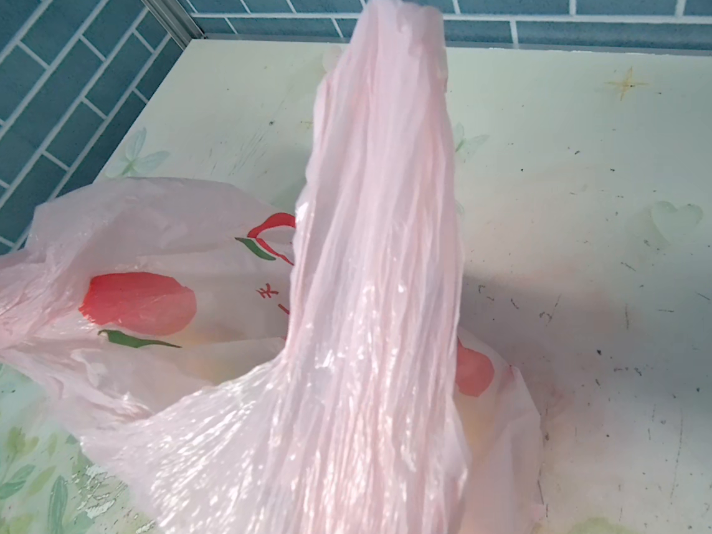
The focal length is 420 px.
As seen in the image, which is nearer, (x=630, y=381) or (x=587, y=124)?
(x=630, y=381)

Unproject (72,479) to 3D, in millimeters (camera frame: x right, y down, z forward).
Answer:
(-271, 196, 437)

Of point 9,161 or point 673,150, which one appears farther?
point 9,161

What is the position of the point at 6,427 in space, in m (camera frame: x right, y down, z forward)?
(-0.383, 0.171, 0.520)

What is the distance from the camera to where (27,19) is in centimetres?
66.2

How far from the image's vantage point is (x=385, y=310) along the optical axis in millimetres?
103

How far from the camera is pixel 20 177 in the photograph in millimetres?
683

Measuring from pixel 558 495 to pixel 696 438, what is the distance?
8.9 cm

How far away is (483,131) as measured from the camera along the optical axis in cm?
40.2

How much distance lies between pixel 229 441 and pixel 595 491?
0.725ft

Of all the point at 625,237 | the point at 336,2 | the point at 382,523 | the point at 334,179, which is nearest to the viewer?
the point at 382,523

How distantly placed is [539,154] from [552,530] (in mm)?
281

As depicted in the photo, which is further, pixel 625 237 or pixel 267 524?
pixel 625 237

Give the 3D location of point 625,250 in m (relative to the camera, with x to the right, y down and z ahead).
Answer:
(0.200, -0.012, 0.287)

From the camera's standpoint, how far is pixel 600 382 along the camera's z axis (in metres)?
0.254

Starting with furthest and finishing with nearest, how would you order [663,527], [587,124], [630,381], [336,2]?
[336,2], [587,124], [630,381], [663,527]

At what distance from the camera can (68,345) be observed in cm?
21.2

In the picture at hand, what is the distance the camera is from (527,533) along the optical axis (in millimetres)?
234

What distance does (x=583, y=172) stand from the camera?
1.091 feet

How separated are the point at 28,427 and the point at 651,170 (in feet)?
2.159

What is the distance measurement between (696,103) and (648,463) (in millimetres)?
270

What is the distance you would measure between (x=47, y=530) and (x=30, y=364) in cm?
31.8

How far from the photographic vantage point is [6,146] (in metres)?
0.666
